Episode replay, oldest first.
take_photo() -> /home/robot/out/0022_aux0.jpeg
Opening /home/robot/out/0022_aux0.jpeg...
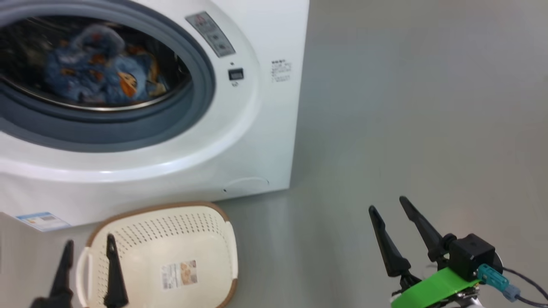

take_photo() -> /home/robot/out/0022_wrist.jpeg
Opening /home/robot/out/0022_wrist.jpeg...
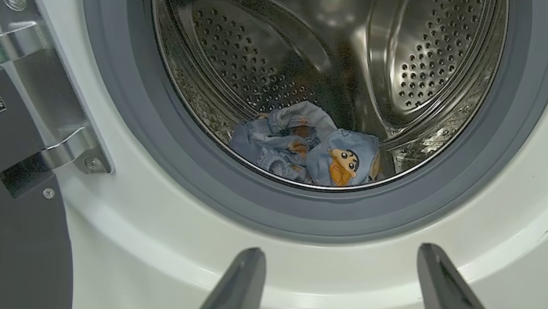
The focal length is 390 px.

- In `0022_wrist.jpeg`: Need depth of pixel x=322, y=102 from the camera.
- Approx. 584 millimetres.
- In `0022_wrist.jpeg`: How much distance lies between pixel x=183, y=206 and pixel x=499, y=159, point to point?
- Approx. 257 millimetres.
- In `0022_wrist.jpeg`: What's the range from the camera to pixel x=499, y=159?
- Approx. 274 millimetres.
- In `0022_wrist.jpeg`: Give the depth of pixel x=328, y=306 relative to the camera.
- Approx. 366 millimetres.
